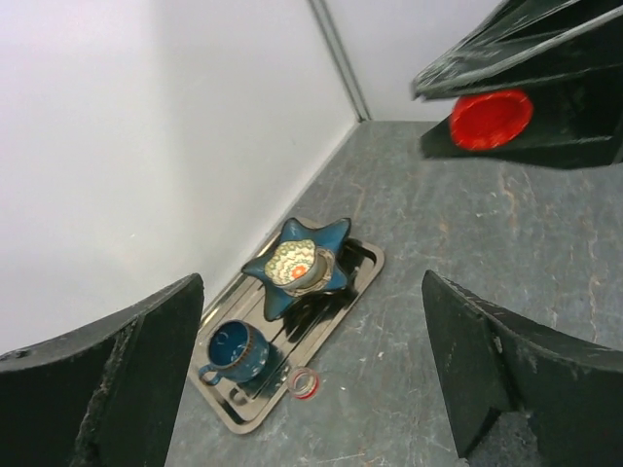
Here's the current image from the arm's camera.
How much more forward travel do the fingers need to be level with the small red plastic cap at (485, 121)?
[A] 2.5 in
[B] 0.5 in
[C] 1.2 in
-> A
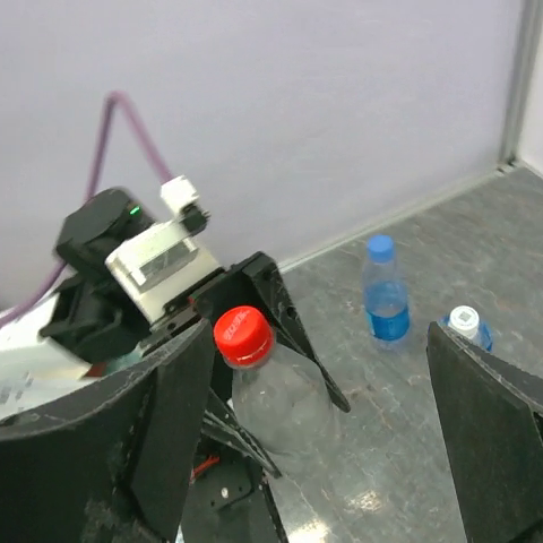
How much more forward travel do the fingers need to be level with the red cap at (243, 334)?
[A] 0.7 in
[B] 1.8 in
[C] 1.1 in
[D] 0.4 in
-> B
